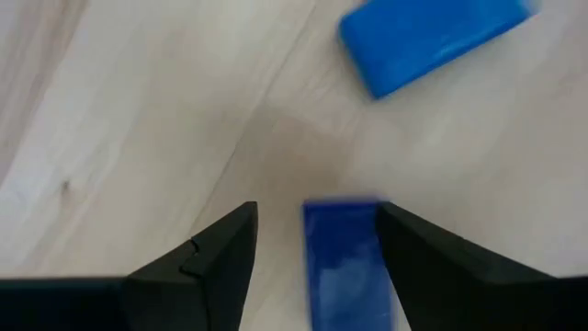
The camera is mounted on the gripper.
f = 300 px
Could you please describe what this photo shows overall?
The photo looks down at a pale wooden surface with visible grain. Two blue blocks rest on it, one near the top right and a darker one near the bottom between two black gripper fingers. The image is somewhat blurry.

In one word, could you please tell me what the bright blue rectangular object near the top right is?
Block

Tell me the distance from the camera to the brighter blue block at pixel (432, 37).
10.9 centimetres

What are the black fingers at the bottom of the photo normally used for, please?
Gripping and holding objects.

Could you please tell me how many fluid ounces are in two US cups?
Two US cups contain 16 US fluid ounces.

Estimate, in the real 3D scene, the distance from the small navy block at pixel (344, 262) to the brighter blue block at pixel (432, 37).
9.0 centimetres

